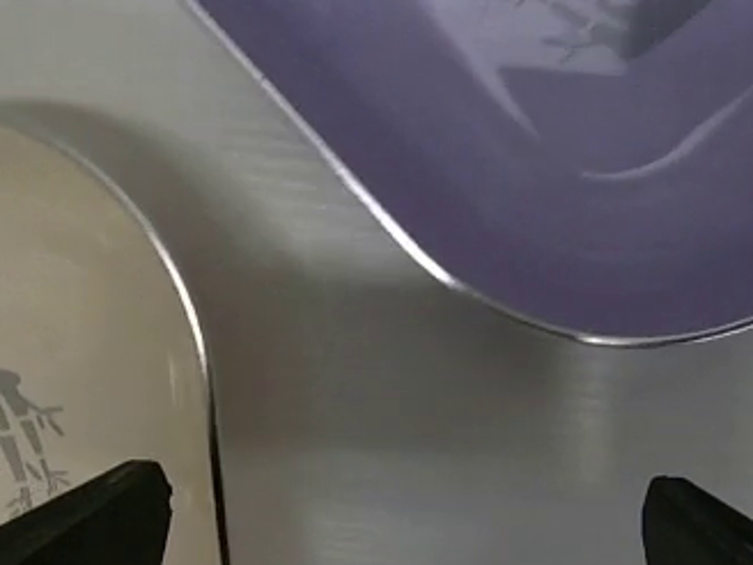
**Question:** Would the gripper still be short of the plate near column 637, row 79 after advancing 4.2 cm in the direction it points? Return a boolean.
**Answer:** true

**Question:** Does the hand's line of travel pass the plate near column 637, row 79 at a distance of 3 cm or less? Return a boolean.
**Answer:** false

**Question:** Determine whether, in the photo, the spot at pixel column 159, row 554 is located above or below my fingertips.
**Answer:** below

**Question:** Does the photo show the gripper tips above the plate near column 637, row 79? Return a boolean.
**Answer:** false

